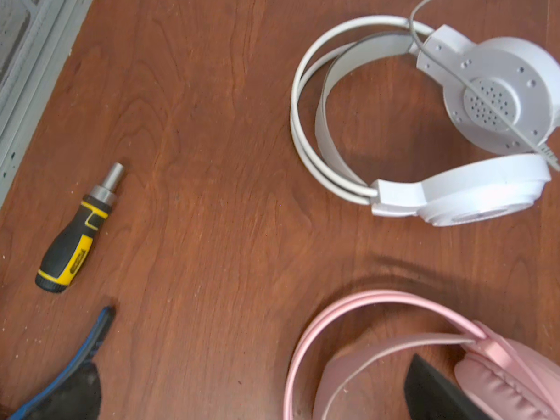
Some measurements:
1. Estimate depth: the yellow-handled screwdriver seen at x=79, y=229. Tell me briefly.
10.0 in.
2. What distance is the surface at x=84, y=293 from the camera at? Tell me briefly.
10.6 in.
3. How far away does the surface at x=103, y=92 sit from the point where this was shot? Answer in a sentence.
The surface at x=103, y=92 sits about 12.0 in away.
